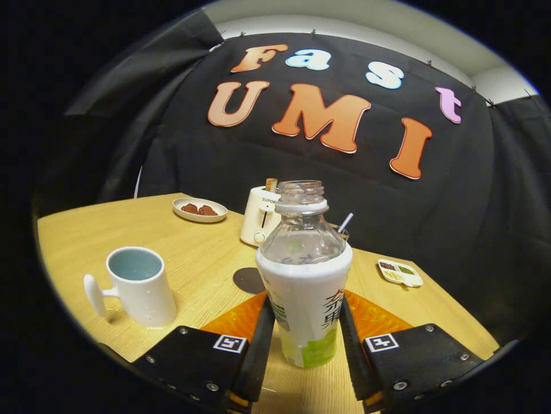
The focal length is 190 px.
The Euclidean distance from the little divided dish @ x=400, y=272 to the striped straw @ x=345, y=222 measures 252mm.
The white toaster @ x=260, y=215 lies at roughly 436mm from the camera.
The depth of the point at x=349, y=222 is 662mm.
